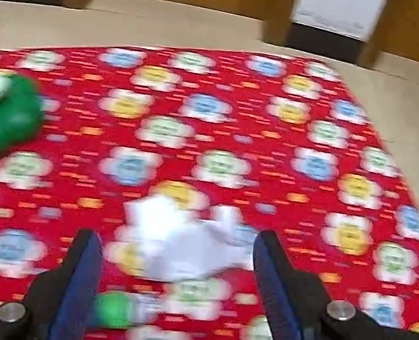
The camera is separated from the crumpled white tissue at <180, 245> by 9.1 in.
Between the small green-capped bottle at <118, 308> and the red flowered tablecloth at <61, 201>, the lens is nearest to the small green-capped bottle.
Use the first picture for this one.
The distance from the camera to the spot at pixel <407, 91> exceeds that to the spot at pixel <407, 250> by 50.9 in.
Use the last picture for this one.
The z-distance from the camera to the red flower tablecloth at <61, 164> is 11.2 in.
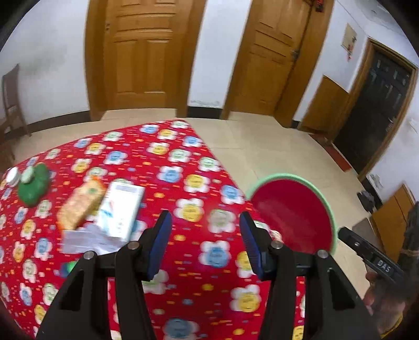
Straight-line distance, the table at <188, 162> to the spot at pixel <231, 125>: 54.7 in.
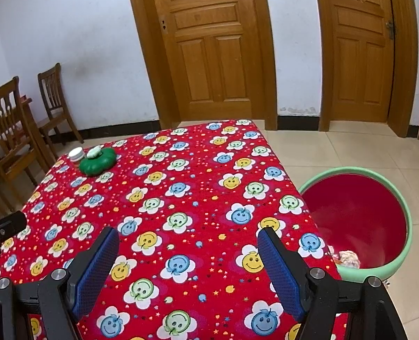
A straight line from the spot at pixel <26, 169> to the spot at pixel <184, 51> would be 66.1 in long.
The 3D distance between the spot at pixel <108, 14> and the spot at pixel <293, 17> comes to 54.7 in.
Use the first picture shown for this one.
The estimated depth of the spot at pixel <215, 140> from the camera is 13.0 in.
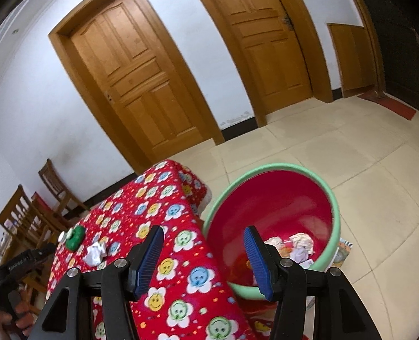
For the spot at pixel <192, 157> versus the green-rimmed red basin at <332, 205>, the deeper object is the spot at pixel <192, 157>.
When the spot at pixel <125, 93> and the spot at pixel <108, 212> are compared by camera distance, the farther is the spot at pixel <125, 93>.
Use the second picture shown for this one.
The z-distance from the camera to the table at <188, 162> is 11.4 in.
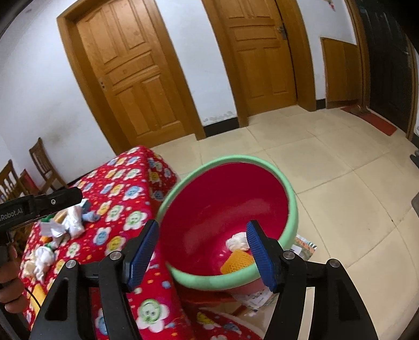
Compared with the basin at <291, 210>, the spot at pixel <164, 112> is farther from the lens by 56.5 in.
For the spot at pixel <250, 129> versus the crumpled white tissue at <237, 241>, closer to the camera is the crumpled white tissue at <237, 241>.
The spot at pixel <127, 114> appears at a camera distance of 62.0 in.
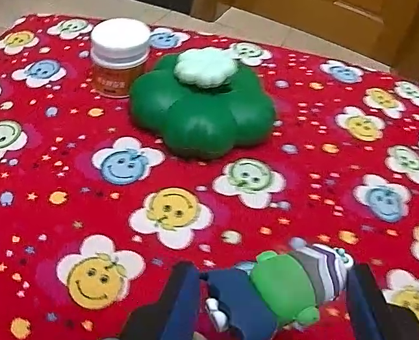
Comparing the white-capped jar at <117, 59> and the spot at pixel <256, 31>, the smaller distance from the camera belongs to the white-capped jar at <117, 59>.
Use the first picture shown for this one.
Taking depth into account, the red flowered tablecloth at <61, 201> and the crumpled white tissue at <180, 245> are 3.8 in apart.
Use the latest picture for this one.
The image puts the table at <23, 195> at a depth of 7.9 in.
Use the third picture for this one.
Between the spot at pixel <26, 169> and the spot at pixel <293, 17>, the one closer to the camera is the spot at pixel <293, 17>.
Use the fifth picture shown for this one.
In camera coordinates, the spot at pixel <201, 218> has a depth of 15.2 in.
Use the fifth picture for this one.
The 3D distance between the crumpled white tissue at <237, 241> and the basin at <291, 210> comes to 9.9 in.
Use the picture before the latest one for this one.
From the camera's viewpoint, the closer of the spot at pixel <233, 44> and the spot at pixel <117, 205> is the spot at pixel <117, 205>.
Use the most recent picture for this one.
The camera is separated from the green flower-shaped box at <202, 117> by 9.2 in.
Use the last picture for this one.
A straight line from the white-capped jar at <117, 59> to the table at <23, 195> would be 4.1 in long.
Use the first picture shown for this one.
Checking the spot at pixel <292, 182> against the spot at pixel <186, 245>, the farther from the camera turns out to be the spot at pixel <292, 182>.
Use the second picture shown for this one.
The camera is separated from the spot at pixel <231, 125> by 61.9 in.
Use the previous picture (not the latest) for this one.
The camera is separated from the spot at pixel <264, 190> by 12.4 in.
